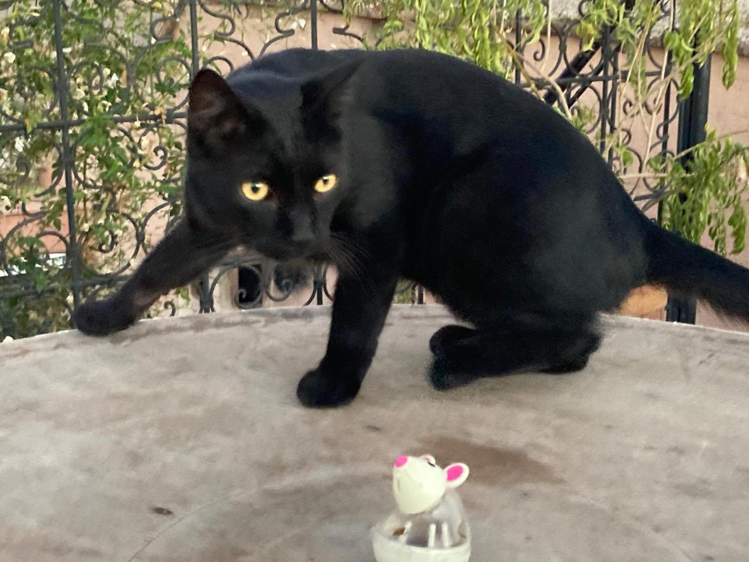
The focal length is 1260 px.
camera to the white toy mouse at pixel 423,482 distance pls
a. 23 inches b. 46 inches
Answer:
a
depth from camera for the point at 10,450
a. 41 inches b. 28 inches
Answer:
b
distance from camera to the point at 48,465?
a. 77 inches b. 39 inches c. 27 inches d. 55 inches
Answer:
c
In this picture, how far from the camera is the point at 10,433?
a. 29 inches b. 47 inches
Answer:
a
